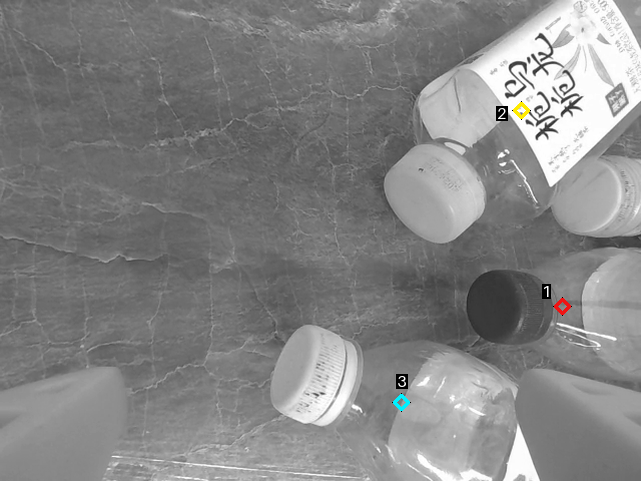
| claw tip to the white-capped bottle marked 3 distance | 53 mm |
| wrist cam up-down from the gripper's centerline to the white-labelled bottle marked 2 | Up 51 mm |
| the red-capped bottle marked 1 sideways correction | Right 104 mm |
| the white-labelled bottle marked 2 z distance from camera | 153 mm |
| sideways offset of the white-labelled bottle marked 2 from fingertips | Right 78 mm |
